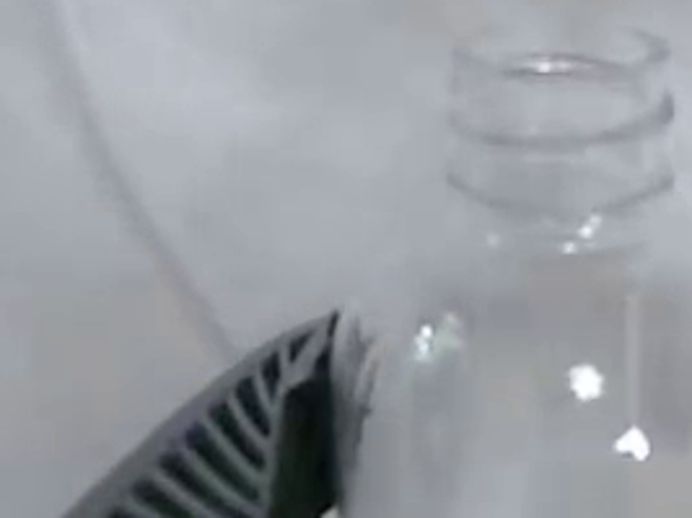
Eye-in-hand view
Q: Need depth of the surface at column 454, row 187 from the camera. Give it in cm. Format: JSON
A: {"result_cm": 12.8}
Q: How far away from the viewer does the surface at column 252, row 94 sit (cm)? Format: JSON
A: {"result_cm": 13.6}
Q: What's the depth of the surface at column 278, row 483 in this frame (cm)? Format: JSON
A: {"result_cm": 10.6}
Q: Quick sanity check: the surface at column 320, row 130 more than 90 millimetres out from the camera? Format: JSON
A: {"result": true}
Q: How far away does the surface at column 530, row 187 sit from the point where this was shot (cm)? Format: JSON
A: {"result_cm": 12.2}
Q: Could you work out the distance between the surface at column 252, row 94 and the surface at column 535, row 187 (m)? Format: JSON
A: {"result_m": 0.036}
